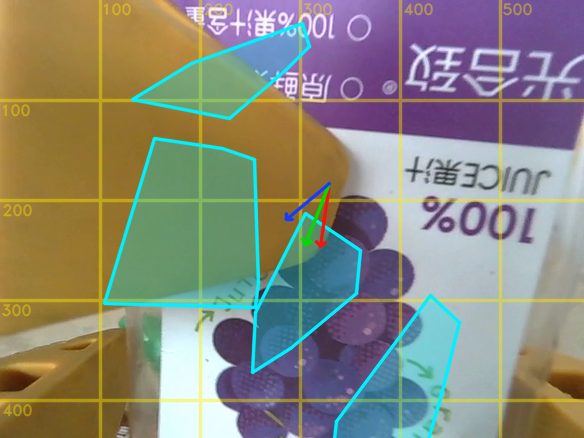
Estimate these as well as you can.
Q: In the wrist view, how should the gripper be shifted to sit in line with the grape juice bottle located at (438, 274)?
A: The in-plane displacement between the gripper axis and the grape juice bottle located at (438, 274) amounts to 0.024 meters right and 0.037 meters up.
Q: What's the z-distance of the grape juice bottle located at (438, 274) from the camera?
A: Measured from the camera, the grape juice bottle located at (438, 274) is 0.060 meters away.
